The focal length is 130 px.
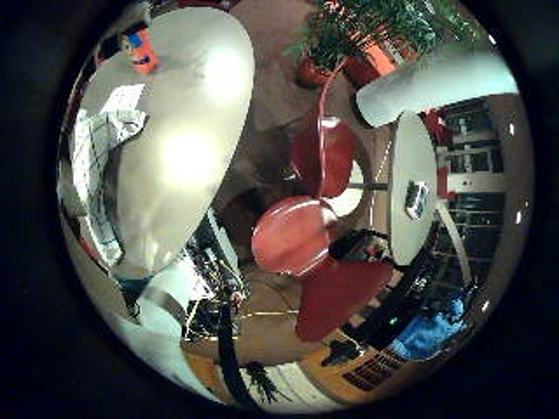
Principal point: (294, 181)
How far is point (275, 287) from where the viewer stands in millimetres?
968

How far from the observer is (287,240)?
62.3 centimetres

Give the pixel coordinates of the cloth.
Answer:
[100, 166]

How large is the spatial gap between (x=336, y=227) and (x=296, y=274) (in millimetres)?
362

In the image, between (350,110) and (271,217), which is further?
(350,110)

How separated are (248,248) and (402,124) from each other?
1284 millimetres

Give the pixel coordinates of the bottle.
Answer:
[140, 49]

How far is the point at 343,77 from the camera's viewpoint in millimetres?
1519

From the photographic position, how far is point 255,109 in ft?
3.316

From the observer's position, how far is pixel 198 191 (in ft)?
0.638

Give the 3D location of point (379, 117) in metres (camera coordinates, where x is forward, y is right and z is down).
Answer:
(1.309, 0.985, -0.677)

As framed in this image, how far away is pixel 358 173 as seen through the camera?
1.423 meters

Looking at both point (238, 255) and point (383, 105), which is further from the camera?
point (383, 105)

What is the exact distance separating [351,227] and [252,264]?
1.109 meters

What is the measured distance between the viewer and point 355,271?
477mm

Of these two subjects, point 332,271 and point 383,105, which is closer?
point 332,271

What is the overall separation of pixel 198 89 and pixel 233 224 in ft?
3.046

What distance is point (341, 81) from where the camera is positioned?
149.6 centimetres

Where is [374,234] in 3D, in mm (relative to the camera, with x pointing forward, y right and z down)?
(1066, 745, 569)
